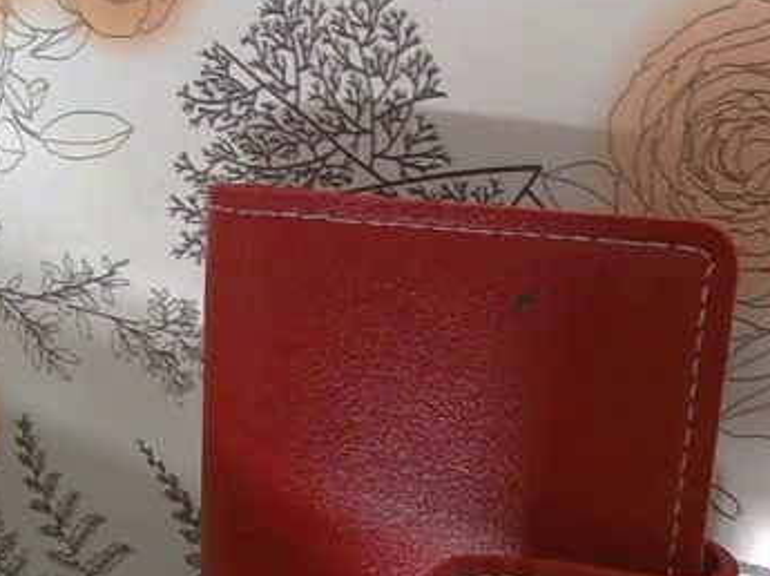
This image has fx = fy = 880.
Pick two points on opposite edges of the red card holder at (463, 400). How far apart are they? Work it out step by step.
Physical span ~ 7.2 cm
Edges: (203, 435), (714, 439)
Span in the image = sqrt((714 - 203)**2 + (439 - 435)**2) = 511 px
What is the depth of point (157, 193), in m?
0.15
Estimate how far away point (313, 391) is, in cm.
12.0
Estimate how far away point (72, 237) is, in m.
0.16
